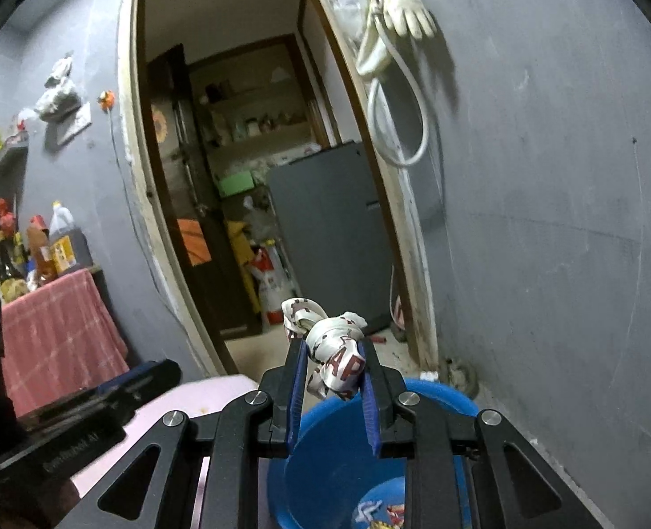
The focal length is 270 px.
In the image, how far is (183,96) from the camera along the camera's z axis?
4.224ft

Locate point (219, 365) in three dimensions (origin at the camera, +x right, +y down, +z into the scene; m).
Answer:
(-0.352, 0.331, 0.818)

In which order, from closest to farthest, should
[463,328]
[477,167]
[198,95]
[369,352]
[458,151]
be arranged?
1. [369,352]
2. [477,167]
3. [458,151]
4. [463,328]
5. [198,95]

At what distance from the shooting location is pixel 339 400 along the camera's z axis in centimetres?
36.7

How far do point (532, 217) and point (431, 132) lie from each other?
1.267ft

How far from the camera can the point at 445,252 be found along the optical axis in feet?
2.592

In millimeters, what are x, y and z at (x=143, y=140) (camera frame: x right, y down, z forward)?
(-555, -385, 639)

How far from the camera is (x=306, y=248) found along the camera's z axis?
110.6cm

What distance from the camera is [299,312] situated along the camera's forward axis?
0.138 metres

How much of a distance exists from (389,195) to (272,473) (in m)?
0.740

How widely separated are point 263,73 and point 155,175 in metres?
1.583

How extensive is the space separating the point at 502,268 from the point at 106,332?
106.4 cm

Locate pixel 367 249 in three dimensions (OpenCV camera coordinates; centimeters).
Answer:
(17.7, -6.3, 115.7)

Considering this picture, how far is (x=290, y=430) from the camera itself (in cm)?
6.9

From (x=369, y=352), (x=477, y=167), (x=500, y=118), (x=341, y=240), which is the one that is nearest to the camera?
(x=369, y=352)

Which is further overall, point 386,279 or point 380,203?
point 386,279

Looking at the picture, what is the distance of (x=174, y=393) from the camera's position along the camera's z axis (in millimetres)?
332

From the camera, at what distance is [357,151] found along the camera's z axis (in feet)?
3.554

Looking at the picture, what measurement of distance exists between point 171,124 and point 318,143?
3.370ft

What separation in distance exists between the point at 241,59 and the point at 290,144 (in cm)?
89.3

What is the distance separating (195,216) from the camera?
144.3 centimetres

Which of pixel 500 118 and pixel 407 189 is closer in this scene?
pixel 500 118

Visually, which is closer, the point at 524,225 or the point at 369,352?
the point at 369,352
